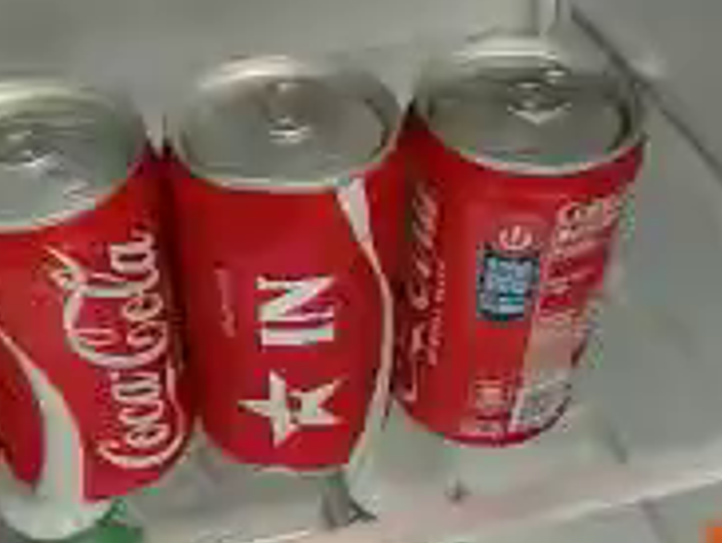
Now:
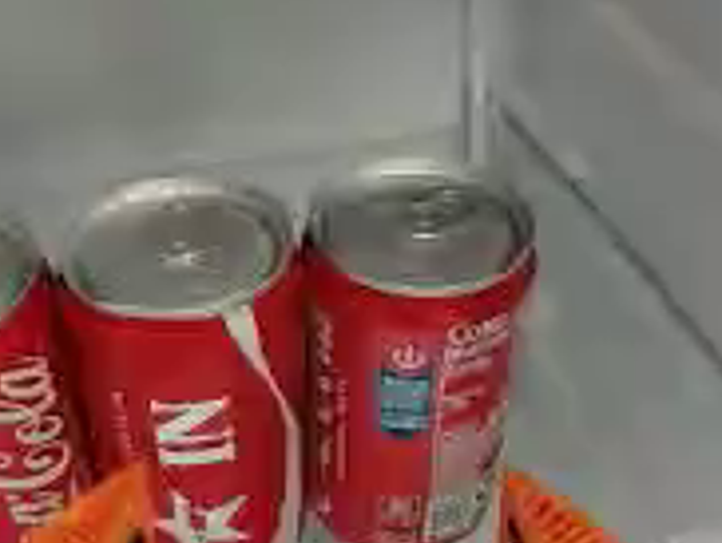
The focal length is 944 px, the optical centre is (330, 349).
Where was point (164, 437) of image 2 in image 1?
[268, 316]
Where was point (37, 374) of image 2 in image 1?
[144, 250]
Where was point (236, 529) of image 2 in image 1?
[329, 412]
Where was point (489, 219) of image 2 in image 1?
[595, 101]
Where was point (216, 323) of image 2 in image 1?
[328, 198]
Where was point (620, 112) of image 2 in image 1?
[704, 5]
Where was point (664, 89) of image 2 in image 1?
out of view
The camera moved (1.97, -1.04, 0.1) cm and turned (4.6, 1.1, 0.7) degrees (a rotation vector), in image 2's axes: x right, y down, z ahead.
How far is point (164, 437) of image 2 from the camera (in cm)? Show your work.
In image 1: (268, 316)
Lens distortion: small
With the camera's turn undone = (268, 316) rotated by (-4.6, -1.1, -0.7) degrees = (250, 393)
Disparity in x = 250 - 164 = 86 px
Pixels from centre = 250 - 330 = -80 px
Depth = (focal length · move right - pixels from centre · move ahead) / disparity = (944 · 1.97 - (-80) · 0.1) / 86 = (1859.68 - (-8)) / 86 = 1867.68 / 86 = 21.7 cm
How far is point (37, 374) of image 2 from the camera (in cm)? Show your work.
In image 1: (144, 250)
Lens distortion: small
With the camera's turn undone = (144, 250) rotated by (-4.6, -1.1, -0.7) degrees = (125, 328)
Disparity in x = 125 - 37 = 88 px
Pixels from centre = 125 - 330 = -205 px
Depth = (focal length · move right - pixels from centre · move ahead) / disparity = (944 · 1.97 - (-205) · 0.1) / 88 = (1859.68 - (-20.5)) / 88 = 1880.18 / 88 = 21.4 cm
